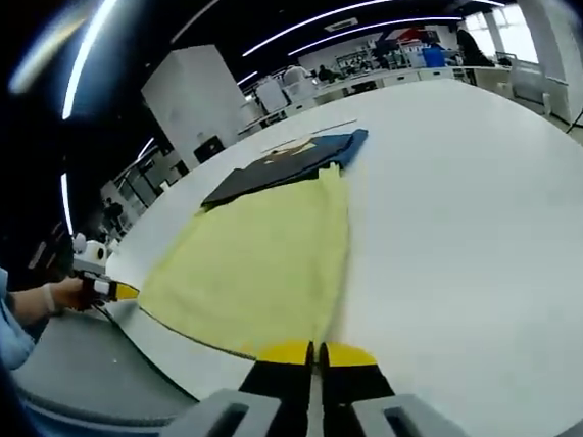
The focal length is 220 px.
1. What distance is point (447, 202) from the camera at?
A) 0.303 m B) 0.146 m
B) 0.146 m
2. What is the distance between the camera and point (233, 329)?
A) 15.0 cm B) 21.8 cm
A) 15.0 cm
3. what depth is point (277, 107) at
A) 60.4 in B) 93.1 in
B) 93.1 in
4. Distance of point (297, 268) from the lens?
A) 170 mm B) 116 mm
A) 170 mm
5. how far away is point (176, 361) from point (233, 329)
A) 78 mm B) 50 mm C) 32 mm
A) 78 mm
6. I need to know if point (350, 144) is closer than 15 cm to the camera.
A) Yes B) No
B) No
